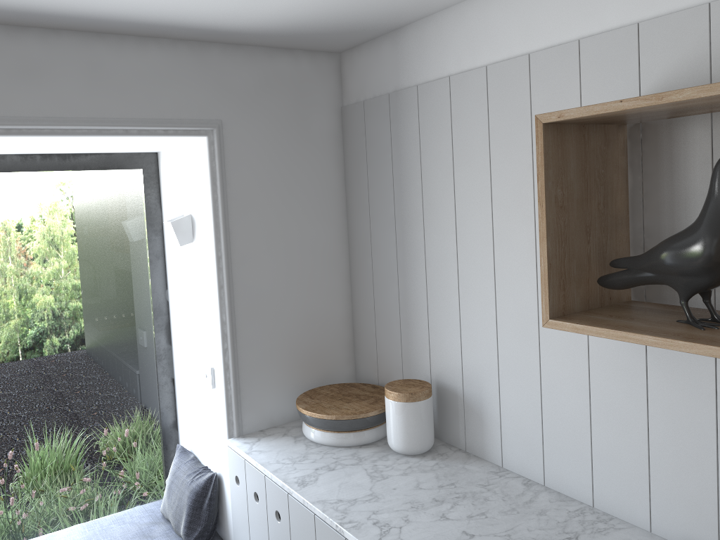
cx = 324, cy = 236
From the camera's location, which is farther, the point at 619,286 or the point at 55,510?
the point at 55,510

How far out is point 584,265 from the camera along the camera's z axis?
4.51 feet

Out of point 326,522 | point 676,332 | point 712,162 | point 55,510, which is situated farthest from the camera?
point 55,510

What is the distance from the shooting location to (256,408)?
7.48 feet

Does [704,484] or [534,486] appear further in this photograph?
[534,486]

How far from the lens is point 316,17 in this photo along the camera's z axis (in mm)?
1932

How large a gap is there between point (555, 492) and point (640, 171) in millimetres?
896

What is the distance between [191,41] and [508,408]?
156cm

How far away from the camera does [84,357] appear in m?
2.53

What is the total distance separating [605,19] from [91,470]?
2.44 m

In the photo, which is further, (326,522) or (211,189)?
(211,189)

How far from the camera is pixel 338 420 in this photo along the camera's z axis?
206cm

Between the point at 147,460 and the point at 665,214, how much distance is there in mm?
2236

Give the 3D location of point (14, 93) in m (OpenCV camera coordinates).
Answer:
(-0.92, -0.42, 1.84)

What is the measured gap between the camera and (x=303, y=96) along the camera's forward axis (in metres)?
2.35

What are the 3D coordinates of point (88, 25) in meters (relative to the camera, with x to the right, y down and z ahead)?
(-0.71, -0.64, 1.88)

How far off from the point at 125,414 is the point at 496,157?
6.07 ft

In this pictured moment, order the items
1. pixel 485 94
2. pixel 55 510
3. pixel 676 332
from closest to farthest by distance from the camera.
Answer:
pixel 676 332
pixel 485 94
pixel 55 510

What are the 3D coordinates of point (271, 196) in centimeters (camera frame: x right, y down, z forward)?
(-20, -15, 229)

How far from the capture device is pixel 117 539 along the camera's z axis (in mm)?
2369

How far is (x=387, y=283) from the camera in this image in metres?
2.28

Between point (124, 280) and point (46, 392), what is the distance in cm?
52

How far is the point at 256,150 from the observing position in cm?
226
